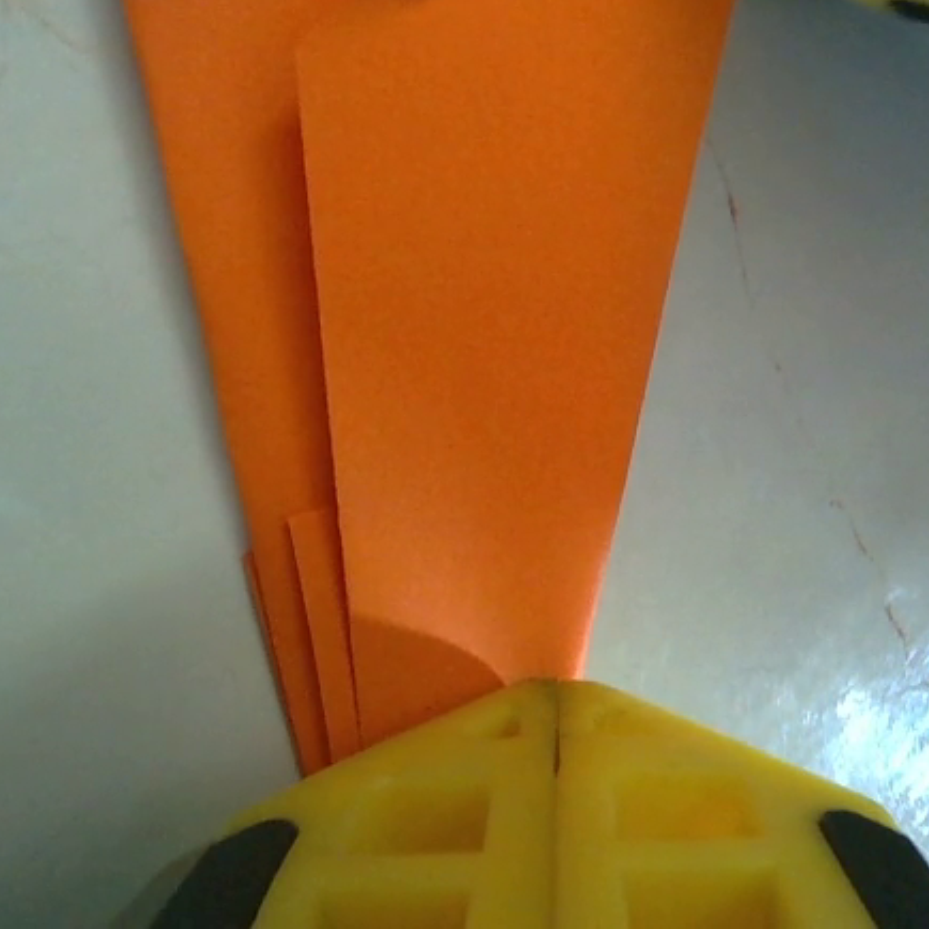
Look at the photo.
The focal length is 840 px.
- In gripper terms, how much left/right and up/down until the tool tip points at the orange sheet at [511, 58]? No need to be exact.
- Left by 0 centimeters / up by 7 centimeters.
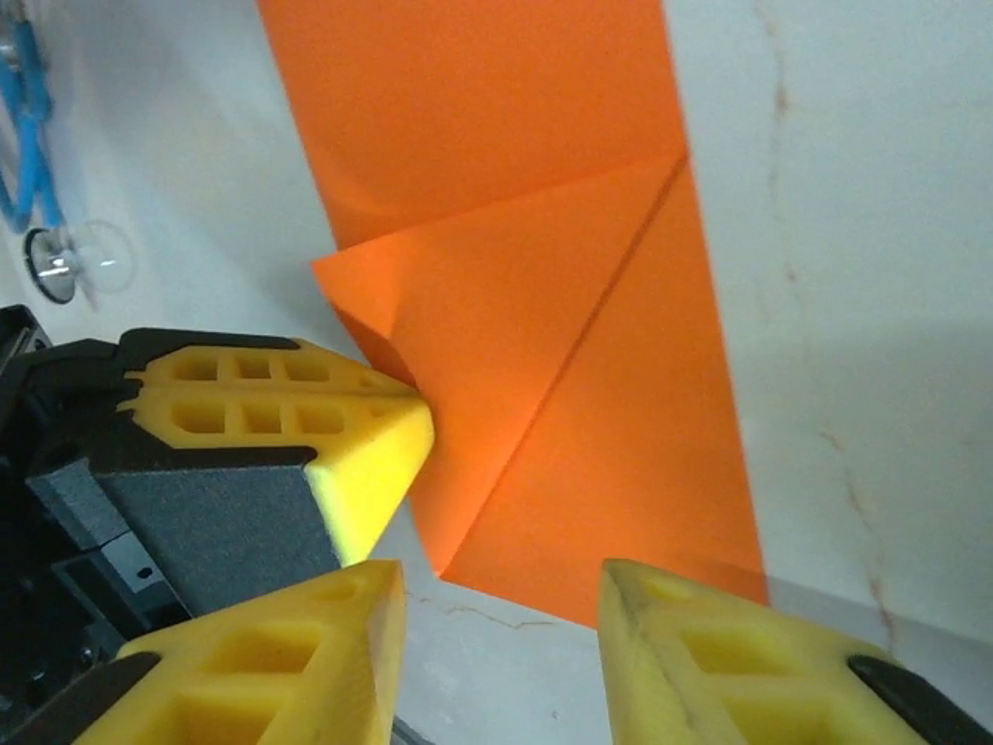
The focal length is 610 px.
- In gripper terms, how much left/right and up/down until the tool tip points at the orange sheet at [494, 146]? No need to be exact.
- Left by 0 centimeters / up by 6 centimeters.
